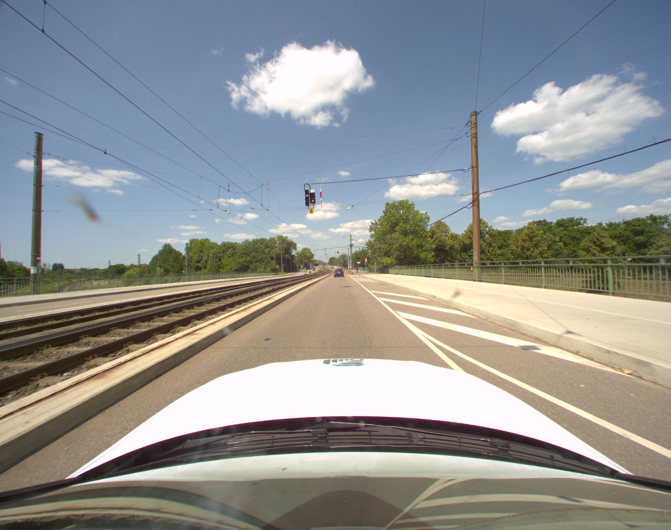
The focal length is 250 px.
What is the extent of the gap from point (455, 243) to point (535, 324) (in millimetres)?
56444

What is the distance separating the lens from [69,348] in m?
4.69

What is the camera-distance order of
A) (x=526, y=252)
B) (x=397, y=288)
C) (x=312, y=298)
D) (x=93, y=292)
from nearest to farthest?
(x=312, y=298) → (x=397, y=288) → (x=93, y=292) → (x=526, y=252)

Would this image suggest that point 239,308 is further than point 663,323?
Yes

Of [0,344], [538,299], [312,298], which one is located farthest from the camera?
[312,298]

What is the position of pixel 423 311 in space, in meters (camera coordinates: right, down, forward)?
(2.71, 1.53, 8.16)

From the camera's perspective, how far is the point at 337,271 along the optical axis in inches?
1740

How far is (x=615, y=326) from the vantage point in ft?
15.4

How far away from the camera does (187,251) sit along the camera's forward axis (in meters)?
51.6

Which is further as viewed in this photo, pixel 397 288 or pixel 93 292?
pixel 93 292

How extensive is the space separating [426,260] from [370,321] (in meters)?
41.4

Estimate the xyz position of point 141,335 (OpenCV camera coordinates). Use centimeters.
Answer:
(-393, 141, 498)

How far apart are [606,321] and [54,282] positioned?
29.6 m

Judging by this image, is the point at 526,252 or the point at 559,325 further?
the point at 526,252

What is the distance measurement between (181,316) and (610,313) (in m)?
11.2

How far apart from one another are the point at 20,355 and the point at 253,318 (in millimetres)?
4250

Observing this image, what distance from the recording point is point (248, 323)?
6795 millimetres

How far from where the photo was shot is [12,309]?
37.6 feet

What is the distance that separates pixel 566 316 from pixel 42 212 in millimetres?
29255

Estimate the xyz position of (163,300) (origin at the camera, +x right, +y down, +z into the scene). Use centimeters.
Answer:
(-840, 174, 1191)

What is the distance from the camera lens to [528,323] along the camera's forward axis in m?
5.34

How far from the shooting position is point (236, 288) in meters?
16.9

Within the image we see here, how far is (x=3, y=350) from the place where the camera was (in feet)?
14.8
